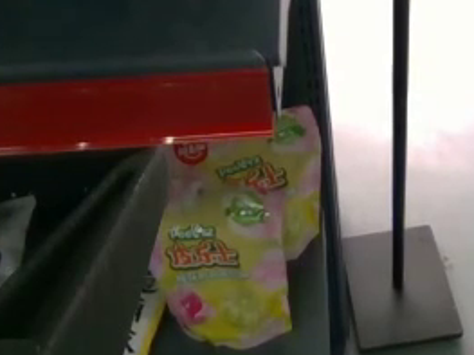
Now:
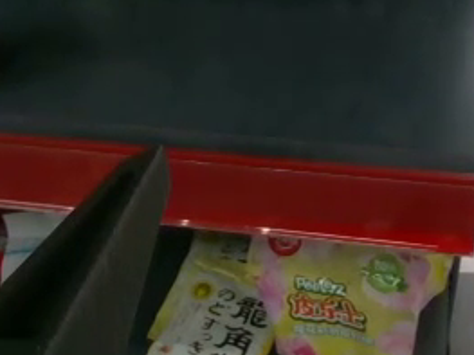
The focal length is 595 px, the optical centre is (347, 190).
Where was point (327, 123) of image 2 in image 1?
[136, 47]
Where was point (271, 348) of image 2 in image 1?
[164, 308]
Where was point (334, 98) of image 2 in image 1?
[143, 29]
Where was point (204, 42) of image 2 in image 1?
[27, 3]
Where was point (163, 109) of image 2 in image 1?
out of view
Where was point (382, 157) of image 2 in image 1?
[183, 65]
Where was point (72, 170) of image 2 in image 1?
out of view
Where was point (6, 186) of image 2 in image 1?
out of view
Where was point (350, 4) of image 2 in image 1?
out of view
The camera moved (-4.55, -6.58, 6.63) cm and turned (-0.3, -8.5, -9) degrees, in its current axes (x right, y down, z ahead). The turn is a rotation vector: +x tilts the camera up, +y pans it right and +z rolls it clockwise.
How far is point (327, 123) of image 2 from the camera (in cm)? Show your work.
Same point in image 1: (136, 47)
Lens distortion: small
With the camera's turn undone = (136, 47) rotated by (0.3, 8.5, 9) degrees = (254, 26)
Parallax in y = 26 - 123 = -97 px
Pixels from centre = 26 - 190 = -164 px
Depth = (focal length · move down - pixels from centre · move ahead) / parallax = (595 · (-6.58) - (-164) · 6.63) / (-97) = (-3915.1 - (-1087.32)) / (-97) = -2827.78 / (-97) = 29.2 cm
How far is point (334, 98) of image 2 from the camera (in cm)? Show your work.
Same point in image 1: (143, 29)
Lens distortion: small
With the camera's turn undone = (143, 29) rotated by (0.3, 8.5, 9) degrees = (264, 9)
Parallax in y = 9 - 98 = -89 px
Pixels from centre = 9 - 190 = -181 px
Depth = (focal length · move down - pixels from centre · move ahead) / parallax = (595 · (-6.58) - (-181) · 6.63) / (-89) = (-3915.1 - (-1200.03)) / (-89) = -2715.07 / (-89) = 30.5 cm
